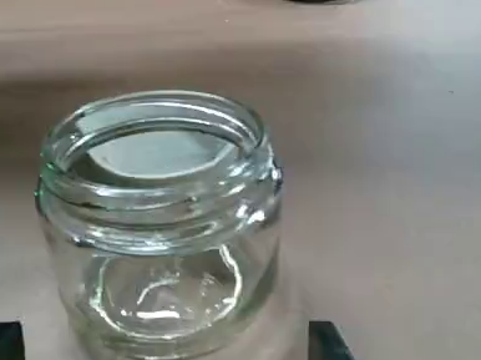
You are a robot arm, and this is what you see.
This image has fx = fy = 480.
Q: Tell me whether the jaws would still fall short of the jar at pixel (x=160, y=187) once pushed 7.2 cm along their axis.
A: No
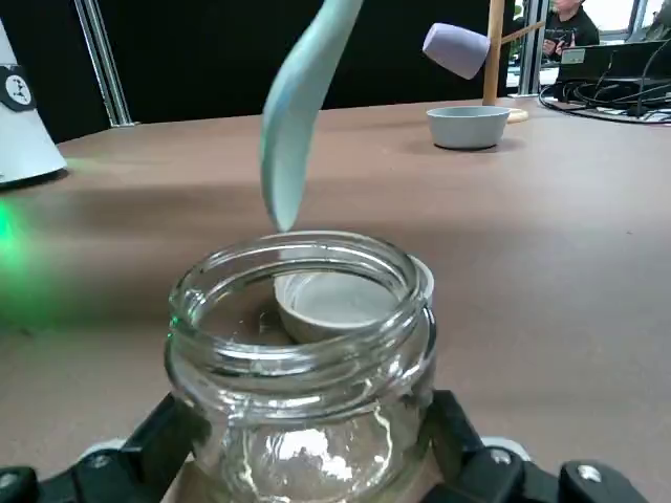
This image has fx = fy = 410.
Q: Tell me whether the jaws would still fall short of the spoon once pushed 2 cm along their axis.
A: Yes
